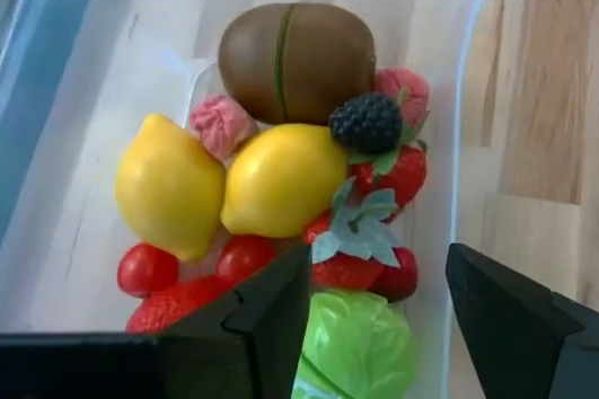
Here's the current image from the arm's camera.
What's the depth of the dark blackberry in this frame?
Roughly 13.4 centimeters.
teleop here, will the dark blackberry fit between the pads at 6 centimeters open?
Yes
